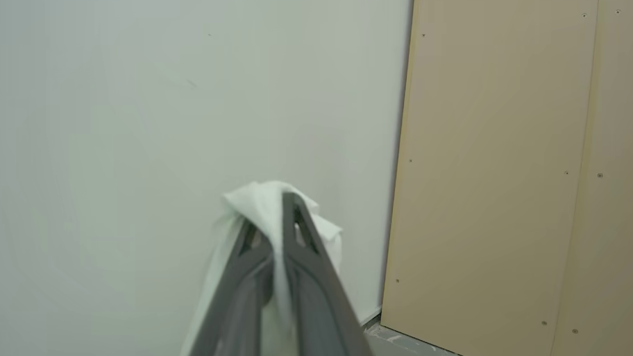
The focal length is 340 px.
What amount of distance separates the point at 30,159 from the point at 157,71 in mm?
238

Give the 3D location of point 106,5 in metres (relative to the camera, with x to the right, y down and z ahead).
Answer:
(-0.316, -0.261, 0.460)

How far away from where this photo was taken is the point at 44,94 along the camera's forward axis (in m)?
0.413

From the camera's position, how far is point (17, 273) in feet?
1.372

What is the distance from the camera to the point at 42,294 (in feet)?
1.471

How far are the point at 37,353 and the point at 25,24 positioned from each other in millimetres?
464

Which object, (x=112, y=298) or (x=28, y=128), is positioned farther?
(x=112, y=298)

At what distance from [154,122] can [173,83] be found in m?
0.080

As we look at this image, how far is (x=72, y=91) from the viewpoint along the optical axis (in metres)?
0.441

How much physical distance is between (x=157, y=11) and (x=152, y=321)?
55.2 cm

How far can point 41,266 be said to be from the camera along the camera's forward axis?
1.452 ft

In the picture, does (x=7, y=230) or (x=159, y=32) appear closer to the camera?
(x=7, y=230)

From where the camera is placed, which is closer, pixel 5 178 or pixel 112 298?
pixel 5 178

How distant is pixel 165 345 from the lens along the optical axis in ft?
2.091

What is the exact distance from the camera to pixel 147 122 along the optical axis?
0.544 m

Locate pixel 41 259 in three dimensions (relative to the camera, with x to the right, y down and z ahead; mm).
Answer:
(-388, 118, 441)

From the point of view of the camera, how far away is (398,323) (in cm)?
150.7
